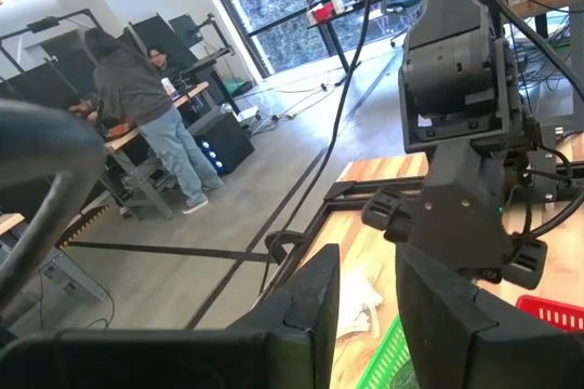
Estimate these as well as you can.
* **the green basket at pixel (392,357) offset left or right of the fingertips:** 50mm to the right
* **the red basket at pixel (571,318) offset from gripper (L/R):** 224mm to the right
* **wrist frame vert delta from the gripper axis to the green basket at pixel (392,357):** 258mm down
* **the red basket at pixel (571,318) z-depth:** 351mm
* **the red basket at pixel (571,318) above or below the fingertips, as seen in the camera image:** Below
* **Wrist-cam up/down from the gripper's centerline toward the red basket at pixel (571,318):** Down
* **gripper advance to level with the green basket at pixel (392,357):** 223mm
